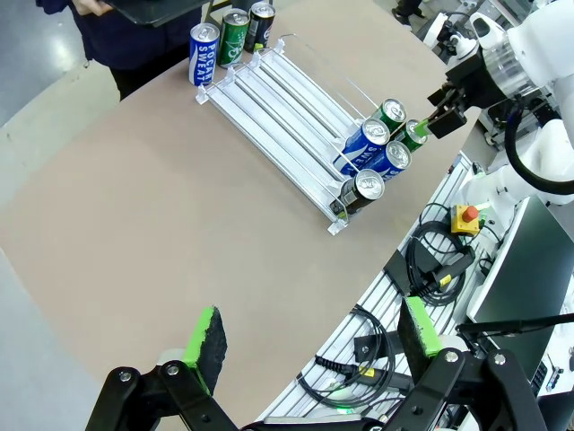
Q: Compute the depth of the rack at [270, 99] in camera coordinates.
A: 0.64 m.
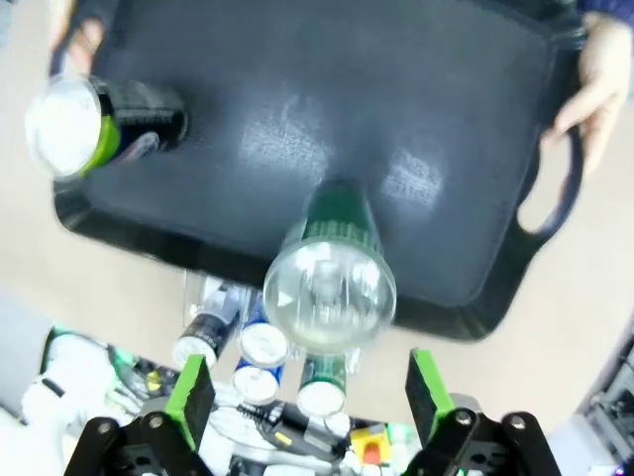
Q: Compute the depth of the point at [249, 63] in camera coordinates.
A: 0.35 m.
